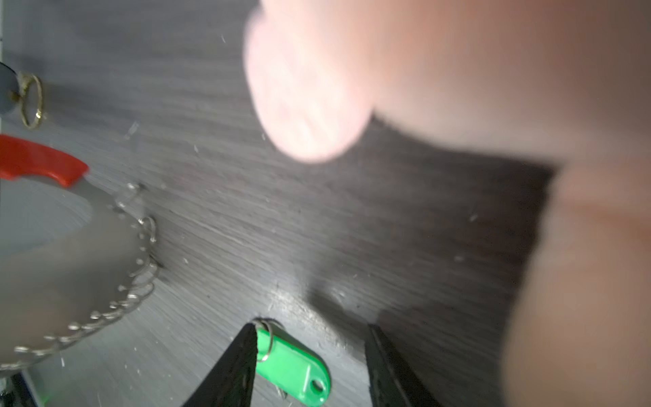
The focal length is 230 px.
What's the horizontal offset of the green key tag near (x=292, y=366) from the tool tip in this view, in m? Number only. Count right as positive.
-0.008

From the tips of the fingers, how far forward along the approach axis is the green key tag near (x=292, y=366), in m? Number only.
0.006

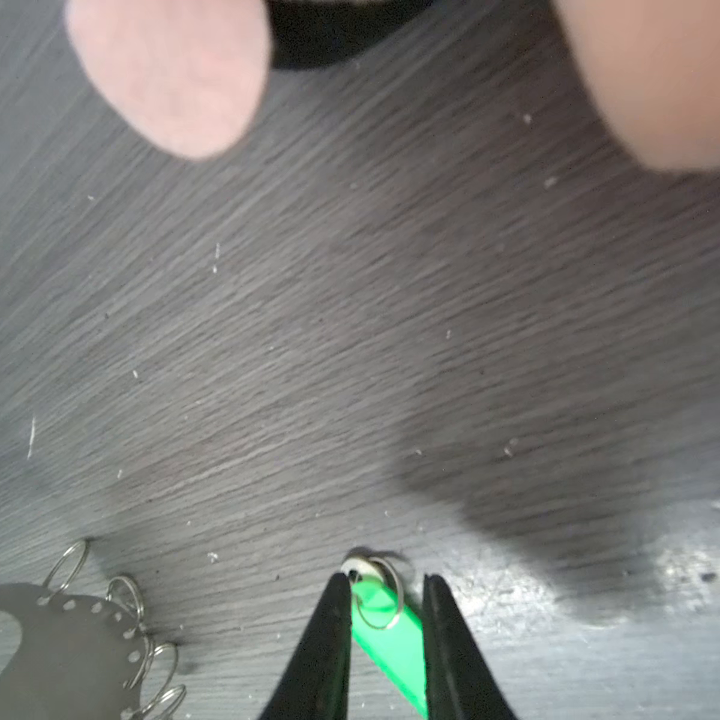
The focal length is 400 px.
From the tips of the fingers, how far forward along the approach axis is the keys near (x=389, y=629), in m? Number only.
0.012

